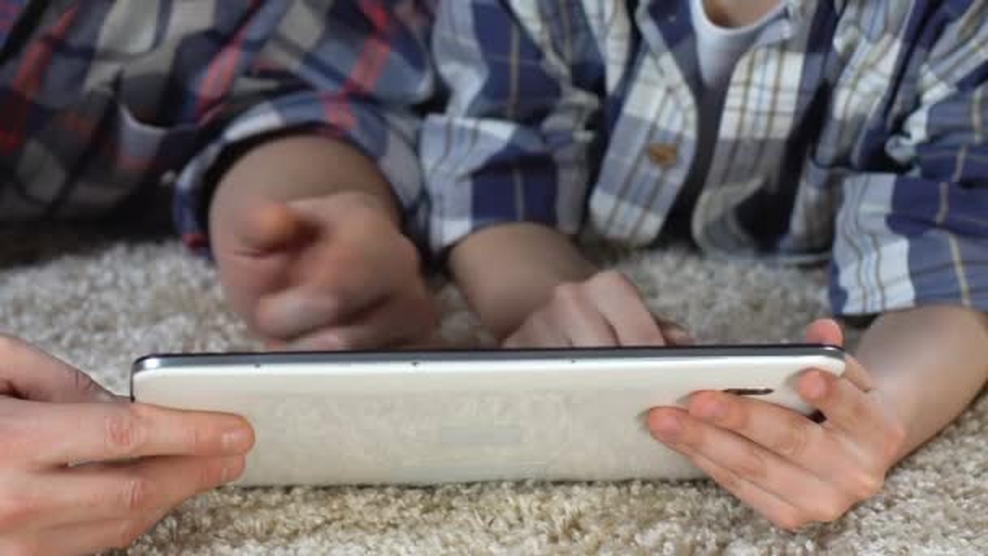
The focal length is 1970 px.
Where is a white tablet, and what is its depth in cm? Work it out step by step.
Location: (468, 408)
Edges: (137, 399), (844, 364)
Apparent size = √((844 − 137)² + (399 − 364)²) = 708 px
Actual size ≈ 24.5 cm
Depth = focal length × actual size ÷ apparent size = 1970 × 24.5 ÷ 708 = 68.2 cm
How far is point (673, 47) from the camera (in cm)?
90.1
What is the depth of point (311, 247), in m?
0.81
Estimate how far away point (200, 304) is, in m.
0.90
